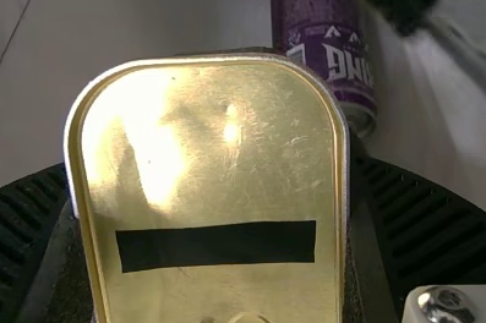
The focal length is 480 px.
Question: Find the depth of the SPAM tin near (x=213, y=171). (in mm) A rough figure will do. Just the number.
Answer: 94

Question: The black strip near (x=216, y=246) is how far from the camera? (in mm) A rough figure will do. Just the number.
Answer: 97

Question: Find the depth of the purple can near (x=327, y=55). (in mm) A rough figure will do. Just the number.
Answer: 253

